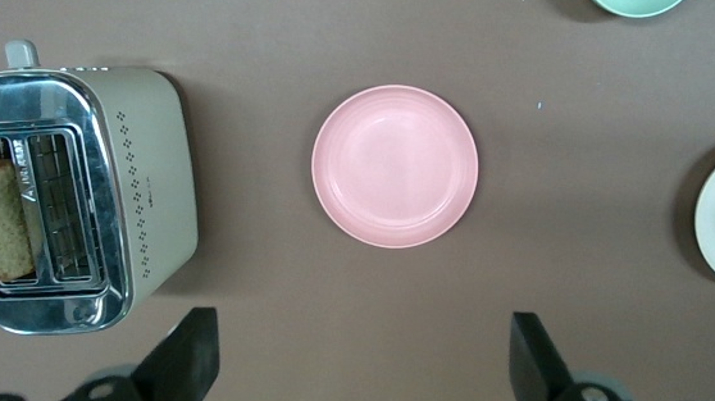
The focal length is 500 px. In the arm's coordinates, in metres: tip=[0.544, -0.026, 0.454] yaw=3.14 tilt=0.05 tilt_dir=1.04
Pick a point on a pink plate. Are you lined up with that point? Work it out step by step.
Pink plate: pixel (394, 153)
Going straight down, the gripper lands at: (396, 155)
Offset right in the image ≈ -0.004 m
Offset up in the image ≈ 0.004 m
Image right, in the arm's axes = (cos(yaw), sin(yaw)) = (cos(3.14), sin(3.14)) = (-1.000, 0.002)
Image up, in the arm's axes = (-sin(yaw), cos(yaw)) = (-0.002, -1.000)
Move = offset right · image right + offset up · image up = -0.004 · (-1.000, 0.002) + 0.004 · (-0.002, -1.000) = (0.004, -0.004) m
Goal = tip + move = (0.544, -0.026) + (0.004, -0.004) = (0.548, -0.030) m
Distance to move = √(0.004² + (-0.004)²) = 0.006 m
Lined up (within 0.02 m)? 0.006 < 0.02, so yes
